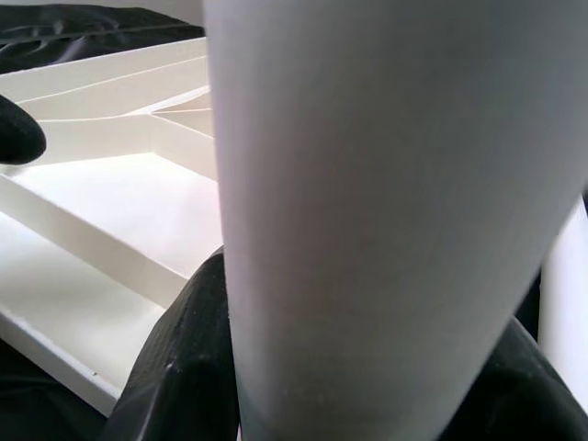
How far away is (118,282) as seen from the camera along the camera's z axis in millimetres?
172

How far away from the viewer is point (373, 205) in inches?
1.90

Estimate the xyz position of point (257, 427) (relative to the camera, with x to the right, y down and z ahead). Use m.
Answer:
(-0.006, 0.036, 0.064)

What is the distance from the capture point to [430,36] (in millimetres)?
39

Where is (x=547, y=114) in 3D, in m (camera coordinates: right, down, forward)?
(0.030, -0.012, 0.044)

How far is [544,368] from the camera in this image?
0.062 m

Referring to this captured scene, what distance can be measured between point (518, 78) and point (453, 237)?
21 mm

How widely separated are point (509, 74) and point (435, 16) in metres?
0.011

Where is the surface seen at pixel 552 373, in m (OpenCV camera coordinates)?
(0.043, 0.026, 0.062)

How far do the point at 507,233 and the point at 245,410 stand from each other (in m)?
0.051

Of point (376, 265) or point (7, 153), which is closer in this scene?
point (376, 265)

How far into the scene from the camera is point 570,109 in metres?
0.044

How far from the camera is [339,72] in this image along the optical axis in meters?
0.042

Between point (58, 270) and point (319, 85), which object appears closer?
point (319, 85)

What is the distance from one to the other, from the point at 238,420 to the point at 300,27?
6.1 cm

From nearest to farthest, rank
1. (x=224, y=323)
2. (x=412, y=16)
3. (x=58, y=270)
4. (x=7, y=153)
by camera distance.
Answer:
(x=412, y=16) < (x=224, y=323) < (x=7, y=153) < (x=58, y=270)

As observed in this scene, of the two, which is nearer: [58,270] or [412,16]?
[412,16]

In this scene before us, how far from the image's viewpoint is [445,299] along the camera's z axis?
2.18 inches

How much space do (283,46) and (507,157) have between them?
3.0 cm

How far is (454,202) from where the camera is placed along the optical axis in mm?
48

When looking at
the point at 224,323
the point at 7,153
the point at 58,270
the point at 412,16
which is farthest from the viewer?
the point at 58,270

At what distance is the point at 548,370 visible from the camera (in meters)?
0.062
